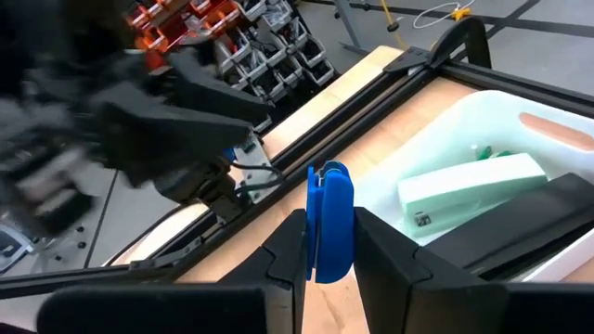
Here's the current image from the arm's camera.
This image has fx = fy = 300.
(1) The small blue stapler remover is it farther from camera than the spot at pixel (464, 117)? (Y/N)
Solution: N
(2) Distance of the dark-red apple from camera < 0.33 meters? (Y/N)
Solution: not in the image
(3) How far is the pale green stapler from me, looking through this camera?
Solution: roughly 0.245 meters
